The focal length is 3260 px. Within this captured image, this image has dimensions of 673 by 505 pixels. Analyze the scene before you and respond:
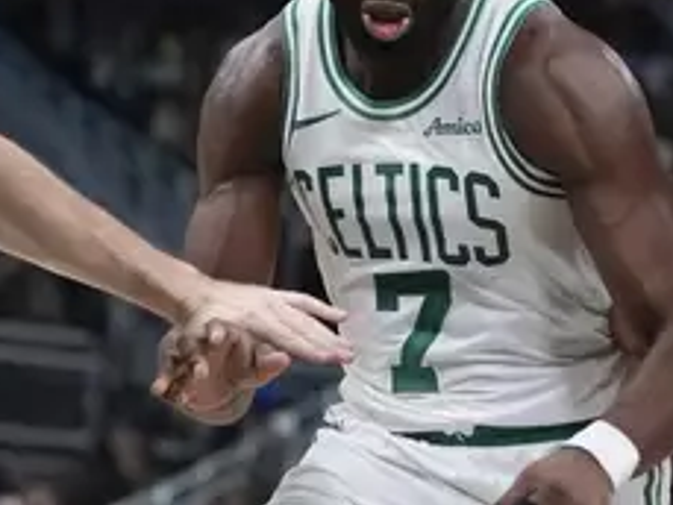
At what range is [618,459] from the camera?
563 cm

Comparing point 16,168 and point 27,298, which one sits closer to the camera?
point 16,168

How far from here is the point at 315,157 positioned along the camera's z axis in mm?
5996

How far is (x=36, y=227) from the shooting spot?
227 inches

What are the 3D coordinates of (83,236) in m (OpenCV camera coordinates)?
(-0.44, -0.03, 5.70)

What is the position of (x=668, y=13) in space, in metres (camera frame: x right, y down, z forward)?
(1.87, -1.35, 18.25)

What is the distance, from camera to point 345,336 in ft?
20.1

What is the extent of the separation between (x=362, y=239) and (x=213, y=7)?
1189 cm

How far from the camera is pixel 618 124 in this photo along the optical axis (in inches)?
228

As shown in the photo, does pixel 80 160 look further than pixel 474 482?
Yes

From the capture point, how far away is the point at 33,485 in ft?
45.1

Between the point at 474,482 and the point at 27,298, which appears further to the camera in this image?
the point at 27,298

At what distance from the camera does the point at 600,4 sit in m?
18.1

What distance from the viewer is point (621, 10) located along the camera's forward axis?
59.3 feet

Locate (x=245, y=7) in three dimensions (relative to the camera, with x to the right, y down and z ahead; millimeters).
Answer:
(-498, -1341, 17807)

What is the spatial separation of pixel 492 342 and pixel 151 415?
30.0ft

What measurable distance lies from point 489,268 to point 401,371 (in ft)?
0.84

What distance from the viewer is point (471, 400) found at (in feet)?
19.5

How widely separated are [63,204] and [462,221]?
2.39ft

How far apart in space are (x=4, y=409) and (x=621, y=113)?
30.0 feet

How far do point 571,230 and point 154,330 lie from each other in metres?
9.51
